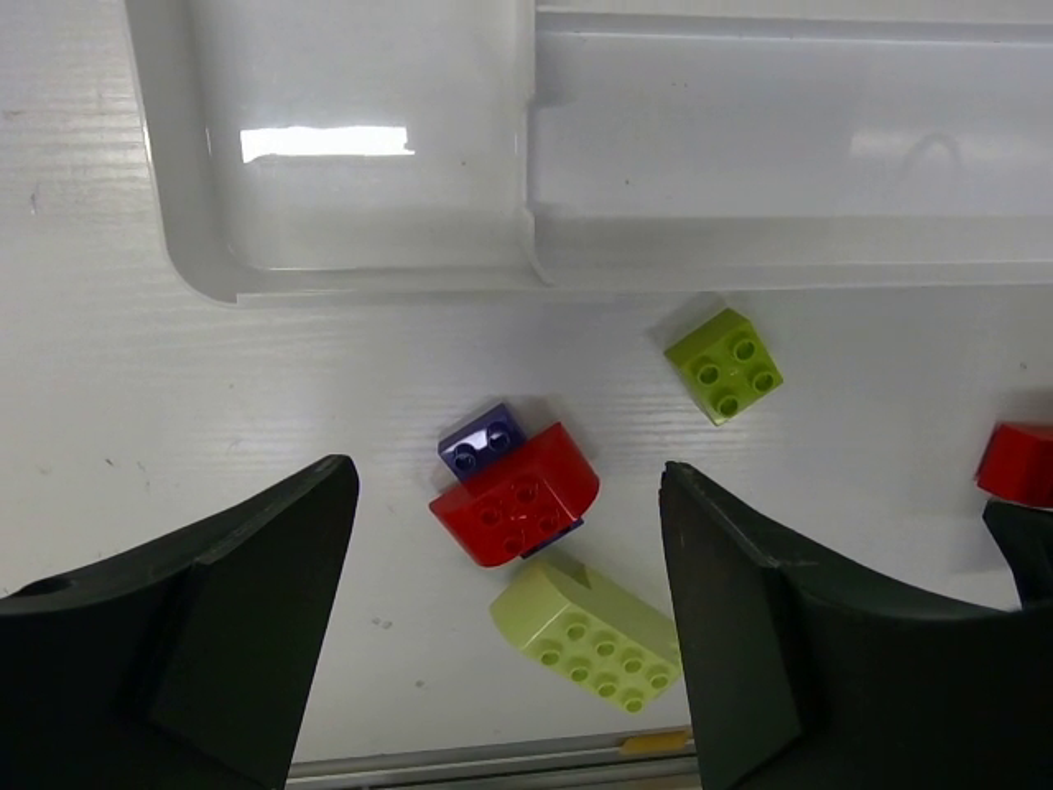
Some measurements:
To reach the dark purple-blue lego near 496,435, does the small green brick near 726,366 need to go left or right, judging by the image?
Answer:
Left.
Considering only the image's vertical axis, to reach the yellow-green studded plastic brick near 568,618, which way does the small green brick near 726,366 need to move?
Answer:
Down.
Relative to the red lego near 510,509, how far left/right, up/down and forward/back is the dark purple-blue lego near 496,435, using the camera's directions? Measure in centimeters. A rough figure will do.
Answer:
Left 1 cm / up 3 cm / forward 1 cm.
Would a person carrying the yellow-green studded plastic brick near 568,618 over to the small green brick near 726,366 have to move it toward the right or the left side of the photo?
Answer:
Right.
With the gripper fingers opening to 2 cm, is the red lego near 510,509 narrow enough to fit between them? Write 1 for yes and 0 for no.
Answer:
0
